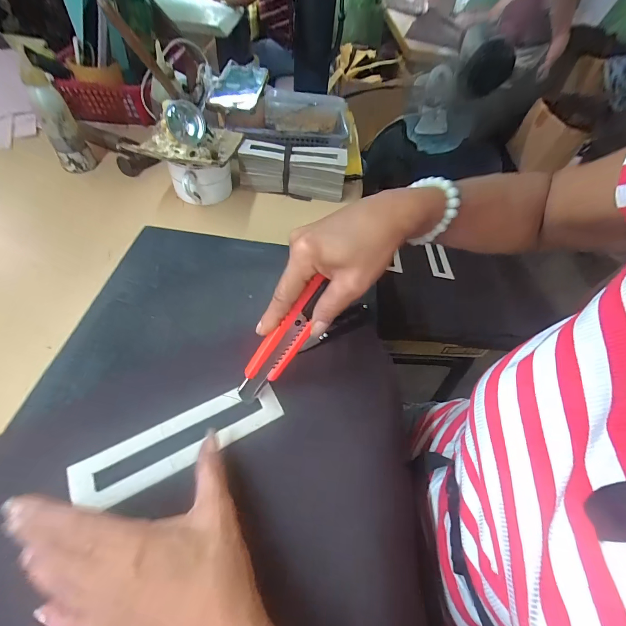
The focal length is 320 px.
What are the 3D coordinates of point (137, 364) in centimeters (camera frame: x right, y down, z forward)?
(-15.9, 4.7, 29.0)

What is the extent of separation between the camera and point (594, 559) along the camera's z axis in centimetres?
13.8

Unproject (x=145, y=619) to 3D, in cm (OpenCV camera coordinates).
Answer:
(-8.4, 15.3, 15.9)

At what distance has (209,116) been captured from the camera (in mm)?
515

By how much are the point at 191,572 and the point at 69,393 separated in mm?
187

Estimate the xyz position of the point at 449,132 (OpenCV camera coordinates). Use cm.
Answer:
(34.3, -45.4, 80.2)

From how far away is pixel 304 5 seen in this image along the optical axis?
578mm

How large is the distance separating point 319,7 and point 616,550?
0.805 metres

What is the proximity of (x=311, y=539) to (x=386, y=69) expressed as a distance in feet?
5.947

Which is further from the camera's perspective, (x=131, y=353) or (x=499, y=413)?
(x=131, y=353)

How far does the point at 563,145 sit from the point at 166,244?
5.511 ft

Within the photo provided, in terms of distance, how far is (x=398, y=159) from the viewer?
34.54 inches

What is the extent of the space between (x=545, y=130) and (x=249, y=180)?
1440 millimetres

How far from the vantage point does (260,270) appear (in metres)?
0.363

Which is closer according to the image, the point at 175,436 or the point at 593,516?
the point at 593,516

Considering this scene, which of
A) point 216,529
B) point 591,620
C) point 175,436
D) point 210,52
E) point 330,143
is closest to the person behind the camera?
point 591,620

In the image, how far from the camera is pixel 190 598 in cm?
16.0

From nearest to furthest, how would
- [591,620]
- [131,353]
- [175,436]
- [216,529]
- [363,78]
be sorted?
[591,620] → [216,529] → [175,436] → [131,353] → [363,78]

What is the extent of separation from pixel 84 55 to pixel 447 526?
869mm

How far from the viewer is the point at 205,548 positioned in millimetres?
177

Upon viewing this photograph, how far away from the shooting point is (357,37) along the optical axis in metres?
2.065

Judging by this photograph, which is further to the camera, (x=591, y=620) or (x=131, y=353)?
(x=131, y=353)

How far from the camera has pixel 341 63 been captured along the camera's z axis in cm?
158.6
